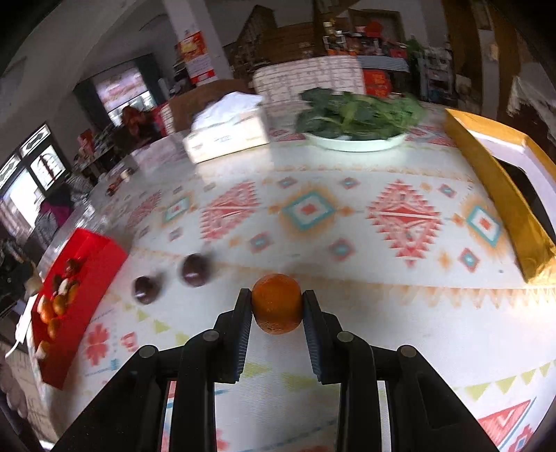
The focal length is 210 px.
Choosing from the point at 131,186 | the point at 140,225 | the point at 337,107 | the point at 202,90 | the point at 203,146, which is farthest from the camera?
the point at 202,90

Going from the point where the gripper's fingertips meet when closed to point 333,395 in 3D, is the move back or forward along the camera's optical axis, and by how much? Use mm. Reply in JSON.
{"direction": "back", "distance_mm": 34}

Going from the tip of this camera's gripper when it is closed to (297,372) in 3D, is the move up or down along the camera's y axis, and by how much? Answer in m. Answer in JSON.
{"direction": "down", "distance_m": 0.043}

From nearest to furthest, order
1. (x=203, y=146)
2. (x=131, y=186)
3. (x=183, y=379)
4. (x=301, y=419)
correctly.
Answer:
(x=183, y=379)
(x=301, y=419)
(x=203, y=146)
(x=131, y=186)

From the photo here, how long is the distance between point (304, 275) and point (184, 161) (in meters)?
0.375

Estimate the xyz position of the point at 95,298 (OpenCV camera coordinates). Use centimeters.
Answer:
(-22.2, 7.2, 18.7)

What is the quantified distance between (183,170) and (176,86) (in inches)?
112.40

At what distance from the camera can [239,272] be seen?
0.564 ft

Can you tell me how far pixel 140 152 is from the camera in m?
0.684

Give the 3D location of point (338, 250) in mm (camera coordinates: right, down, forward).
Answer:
(49, 8, 161)

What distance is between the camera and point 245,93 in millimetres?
701

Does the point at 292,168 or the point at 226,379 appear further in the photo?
the point at 292,168

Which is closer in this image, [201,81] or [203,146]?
[203,146]

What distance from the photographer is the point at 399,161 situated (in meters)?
0.216

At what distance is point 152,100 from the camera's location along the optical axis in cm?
448.0

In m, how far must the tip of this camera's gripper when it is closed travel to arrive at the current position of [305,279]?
0.032

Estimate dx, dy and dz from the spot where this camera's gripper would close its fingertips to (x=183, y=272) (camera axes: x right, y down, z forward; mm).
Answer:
(-78, -9, 38)

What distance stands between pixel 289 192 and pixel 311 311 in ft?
0.504

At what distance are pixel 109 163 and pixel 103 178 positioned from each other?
325.6 centimetres

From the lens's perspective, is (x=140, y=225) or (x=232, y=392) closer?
(x=232, y=392)

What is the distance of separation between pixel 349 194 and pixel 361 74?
27.31 inches

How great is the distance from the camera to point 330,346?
74mm

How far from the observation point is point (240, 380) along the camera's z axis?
0.374ft

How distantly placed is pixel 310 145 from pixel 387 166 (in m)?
0.120

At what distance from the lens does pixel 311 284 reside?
14.9cm

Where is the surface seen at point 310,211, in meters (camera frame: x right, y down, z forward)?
(0.034, -0.027, 0.198)

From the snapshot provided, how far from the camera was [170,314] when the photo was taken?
0.161 metres
